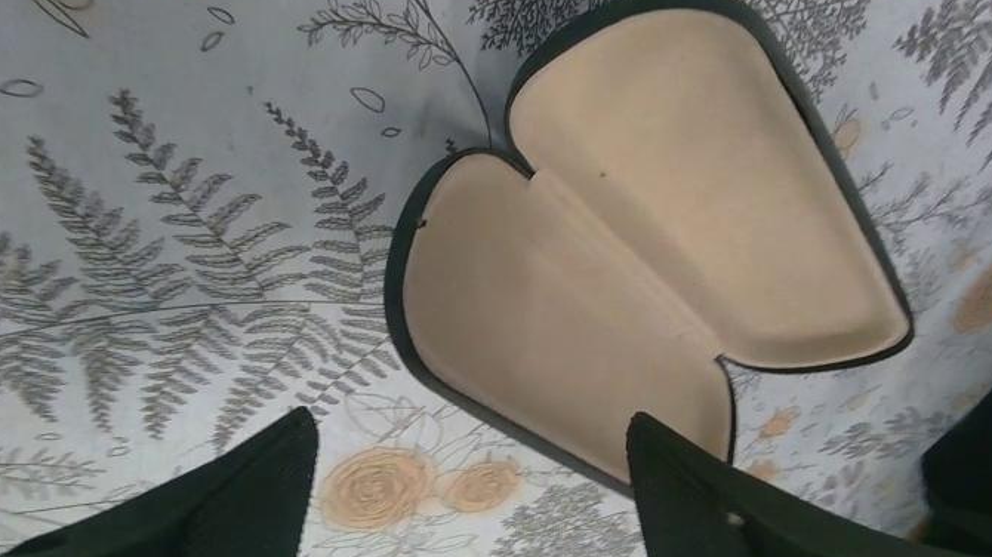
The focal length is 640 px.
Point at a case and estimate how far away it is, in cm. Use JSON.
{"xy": [621, 254], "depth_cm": 18.8}
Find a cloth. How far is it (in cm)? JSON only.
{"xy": [145, 150], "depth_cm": 13.4}
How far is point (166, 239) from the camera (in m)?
0.146
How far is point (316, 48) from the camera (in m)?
0.135
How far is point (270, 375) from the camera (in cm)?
17.7
